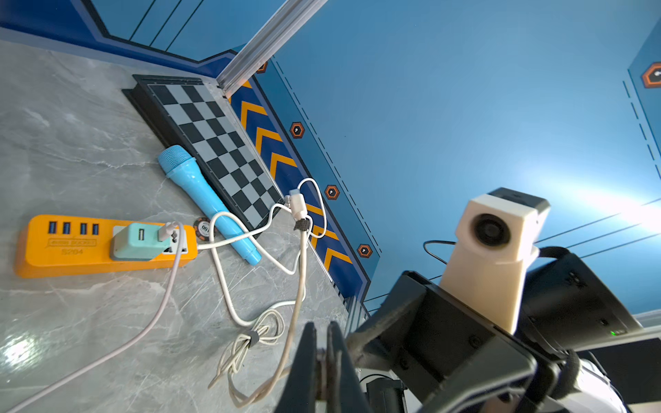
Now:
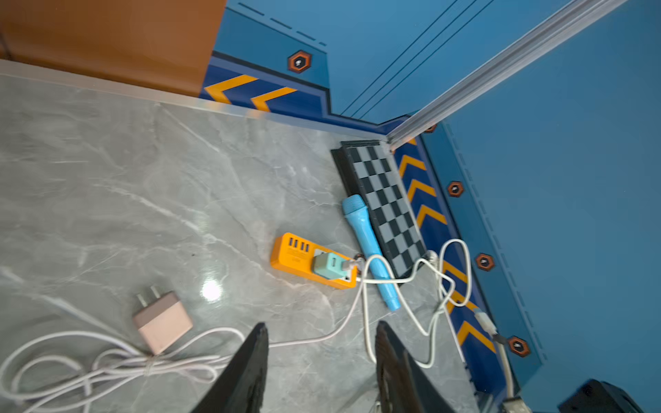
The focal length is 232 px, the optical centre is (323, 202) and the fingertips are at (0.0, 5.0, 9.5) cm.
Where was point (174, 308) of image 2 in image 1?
out of view
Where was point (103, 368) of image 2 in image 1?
out of view
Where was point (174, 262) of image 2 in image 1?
out of view
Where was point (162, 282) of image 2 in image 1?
out of view
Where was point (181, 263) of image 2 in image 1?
out of view
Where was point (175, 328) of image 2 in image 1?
out of view
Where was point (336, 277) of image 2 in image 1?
[156, 253]
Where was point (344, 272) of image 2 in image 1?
[164, 242]
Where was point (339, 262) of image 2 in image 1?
[152, 233]
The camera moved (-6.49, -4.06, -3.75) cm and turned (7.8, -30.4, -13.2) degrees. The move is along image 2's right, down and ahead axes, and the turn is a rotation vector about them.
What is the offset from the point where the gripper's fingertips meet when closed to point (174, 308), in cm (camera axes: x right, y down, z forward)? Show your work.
Same point in image 1: out of view, so can't triangulate
Depth by eye ≈ 25.2 cm
Right of the camera ≈ -16.1 cm
Down from the camera ≈ 10.7 cm
From the fingertips = (right, down, depth) - fingertips = (-16.1, 10.7, 25.2) - (0.0, 5.0, 9.5) = (-16.1, 5.7, 15.7) cm
Would the fingertips close on that exact spot? no
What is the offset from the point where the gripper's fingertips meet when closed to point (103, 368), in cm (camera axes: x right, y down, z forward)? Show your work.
Same point in image 1: out of view, so can't triangulate
Depth by eye ≈ 21.8 cm
Right of the camera ≈ -20.7 cm
Down from the camera ≈ 14.7 cm
From the fingertips = (right, down, depth) - fingertips = (-20.7, 14.7, 21.8) - (0.0, 5.0, 9.5) = (-20.7, 9.7, 12.3) cm
Would the fingertips close on that exact spot? no
